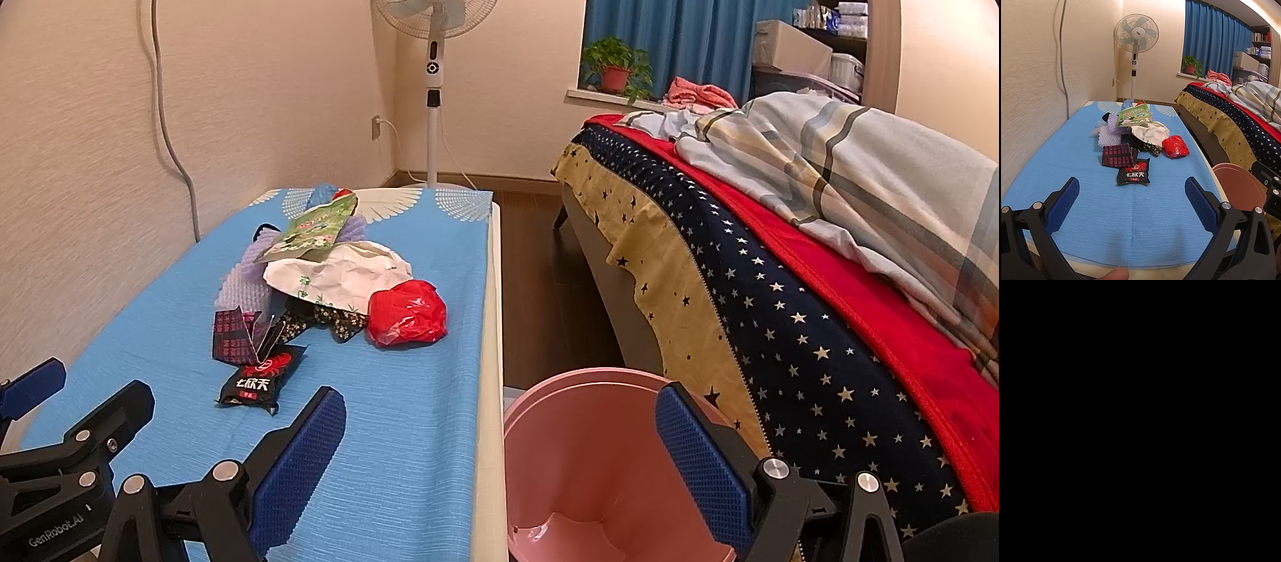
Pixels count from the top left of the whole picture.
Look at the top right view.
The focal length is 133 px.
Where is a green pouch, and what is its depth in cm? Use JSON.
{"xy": [1135, 116], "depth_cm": 36.8}
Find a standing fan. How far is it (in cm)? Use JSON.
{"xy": [1136, 43], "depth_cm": 104.6}
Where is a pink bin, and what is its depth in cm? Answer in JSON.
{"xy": [1238, 185], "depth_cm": 36.0}
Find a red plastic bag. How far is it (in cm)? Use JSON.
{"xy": [1175, 147], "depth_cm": 34.2}
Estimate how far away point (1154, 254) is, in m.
0.141
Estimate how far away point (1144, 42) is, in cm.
104.8
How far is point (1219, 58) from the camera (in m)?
1.685
